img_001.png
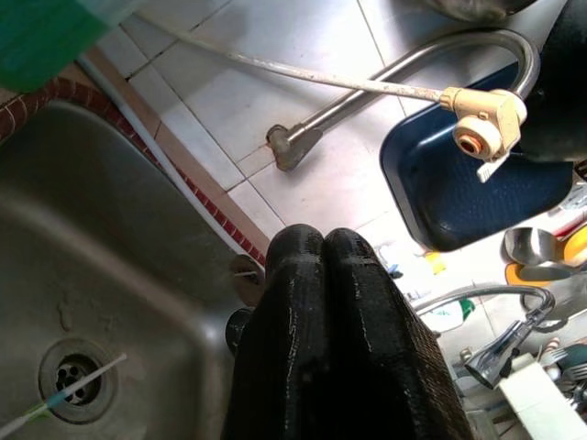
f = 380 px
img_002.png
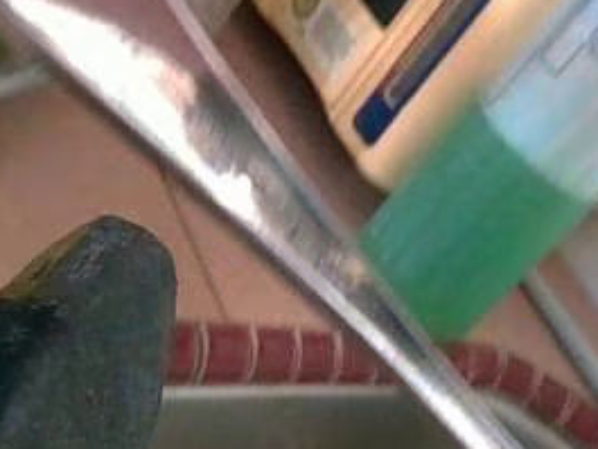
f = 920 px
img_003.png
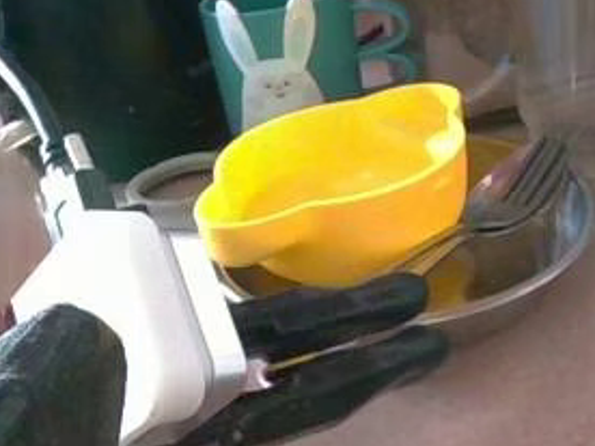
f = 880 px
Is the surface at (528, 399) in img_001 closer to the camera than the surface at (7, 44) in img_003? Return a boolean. false
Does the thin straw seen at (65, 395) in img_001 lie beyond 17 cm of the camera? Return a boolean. true
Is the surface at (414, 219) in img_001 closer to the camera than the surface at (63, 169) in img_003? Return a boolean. false
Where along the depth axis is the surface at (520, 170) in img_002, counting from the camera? 31.0 cm
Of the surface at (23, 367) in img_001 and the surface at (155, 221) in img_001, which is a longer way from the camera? the surface at (155, 221) in img_001
